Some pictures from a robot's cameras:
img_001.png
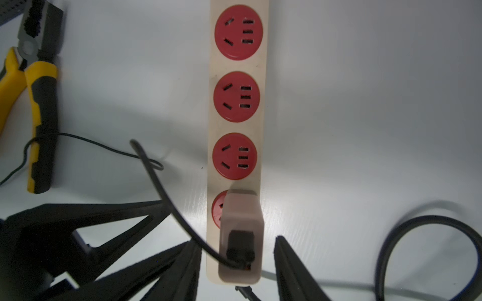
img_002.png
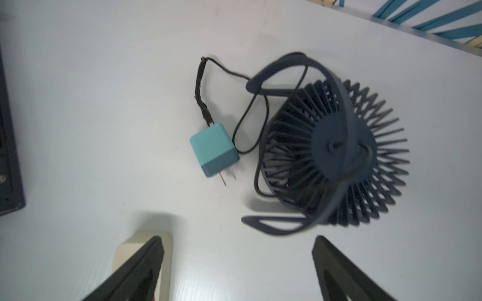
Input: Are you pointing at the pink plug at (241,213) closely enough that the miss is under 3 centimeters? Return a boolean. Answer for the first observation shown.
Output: True
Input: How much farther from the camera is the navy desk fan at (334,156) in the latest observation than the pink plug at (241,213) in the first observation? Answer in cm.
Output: 4.8 centimeters
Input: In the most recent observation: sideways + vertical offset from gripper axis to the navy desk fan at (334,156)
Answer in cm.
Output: 8.3 centimeters right, then 1.6 centimeters up
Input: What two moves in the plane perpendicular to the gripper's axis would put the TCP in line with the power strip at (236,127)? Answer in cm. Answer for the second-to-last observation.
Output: 0.2 centimeters left, then 4.0 centimeters up
